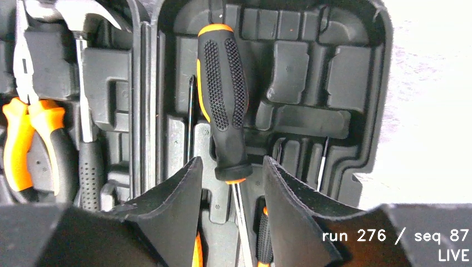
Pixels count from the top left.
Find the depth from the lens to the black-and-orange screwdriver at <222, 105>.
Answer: 143 millimeters.
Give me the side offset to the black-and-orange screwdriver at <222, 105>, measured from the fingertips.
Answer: 6 millimeters left.
